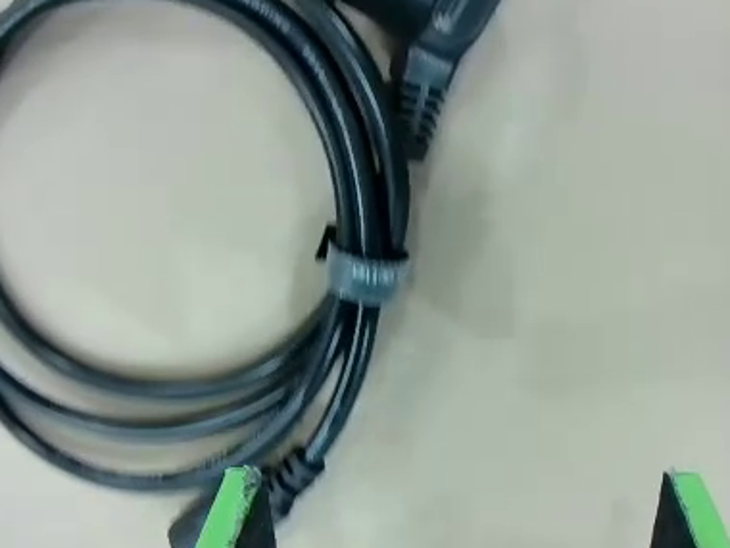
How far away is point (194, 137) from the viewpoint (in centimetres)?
18.4

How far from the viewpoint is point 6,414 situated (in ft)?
0.690

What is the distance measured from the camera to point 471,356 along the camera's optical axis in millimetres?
194

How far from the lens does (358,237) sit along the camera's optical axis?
17.1 centimetres

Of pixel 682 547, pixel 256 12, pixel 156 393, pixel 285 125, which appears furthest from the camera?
pixel 156 393

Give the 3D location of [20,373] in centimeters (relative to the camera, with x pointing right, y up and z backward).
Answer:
(-11.7, -3.2, -21.2)

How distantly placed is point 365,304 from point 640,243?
0.077m

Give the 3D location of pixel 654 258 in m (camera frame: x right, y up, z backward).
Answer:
(0.079, 0.005, -0.180)

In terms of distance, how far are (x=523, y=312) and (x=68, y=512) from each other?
6.89 inches

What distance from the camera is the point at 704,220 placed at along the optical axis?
0.175m

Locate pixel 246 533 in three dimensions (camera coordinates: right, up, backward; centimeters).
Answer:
(-2.2, -4.6, -11.6)

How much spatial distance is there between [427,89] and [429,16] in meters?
0.020

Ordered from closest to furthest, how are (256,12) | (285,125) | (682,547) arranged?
1. (682,547)
2. (256,12)
3. (285,125)

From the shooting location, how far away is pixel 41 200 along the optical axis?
7.63 inches

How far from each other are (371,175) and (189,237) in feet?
0.191

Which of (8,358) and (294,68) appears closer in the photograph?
(294,68)

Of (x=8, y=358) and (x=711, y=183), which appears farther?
(x=8, y=358)

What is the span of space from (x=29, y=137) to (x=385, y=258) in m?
0.113

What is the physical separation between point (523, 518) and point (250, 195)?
0.426 ft

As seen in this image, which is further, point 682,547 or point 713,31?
point 713,31

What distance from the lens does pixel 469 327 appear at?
0.191m

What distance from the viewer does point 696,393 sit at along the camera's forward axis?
7.48 inches

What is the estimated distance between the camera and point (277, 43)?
16.2cm
